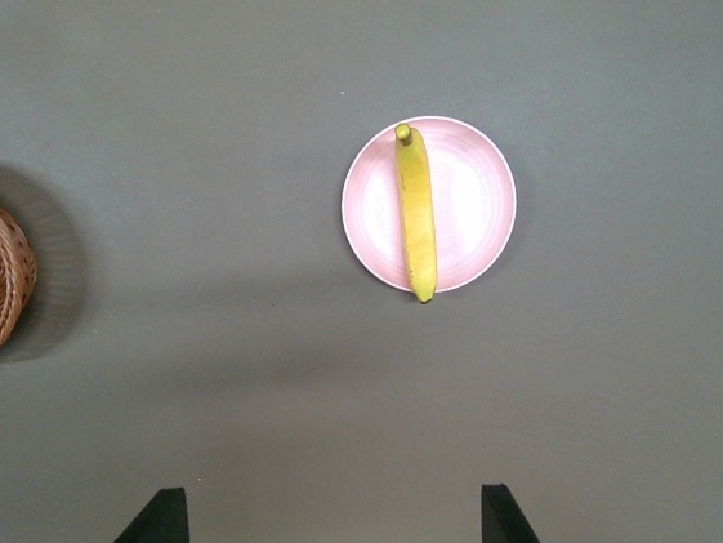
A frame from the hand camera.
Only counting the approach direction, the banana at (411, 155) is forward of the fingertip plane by 36.7 centimeters.
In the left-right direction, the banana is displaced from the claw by 5.9 centimeters right.
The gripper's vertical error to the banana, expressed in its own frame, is 17.8 centimeters up.
